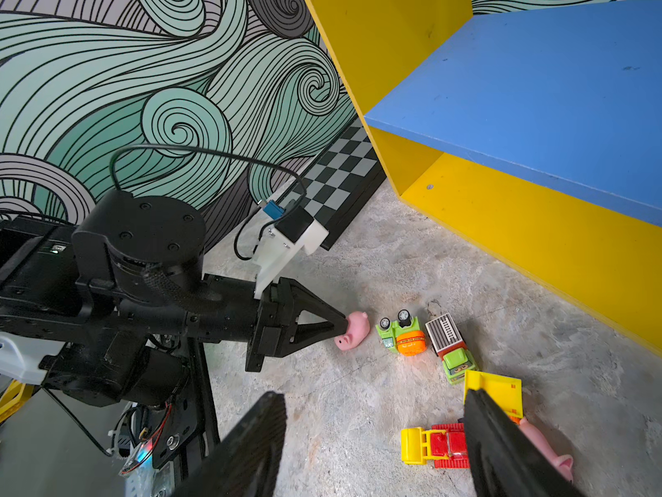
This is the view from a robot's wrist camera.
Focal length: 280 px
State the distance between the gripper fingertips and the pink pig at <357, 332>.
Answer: 22.6 cm
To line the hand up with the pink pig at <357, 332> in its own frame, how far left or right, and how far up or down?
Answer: left: 1.4 cm and down: 13.6 cm
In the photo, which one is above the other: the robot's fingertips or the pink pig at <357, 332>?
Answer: the pink pig at <357, 332>
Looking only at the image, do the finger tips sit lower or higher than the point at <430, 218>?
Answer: lower
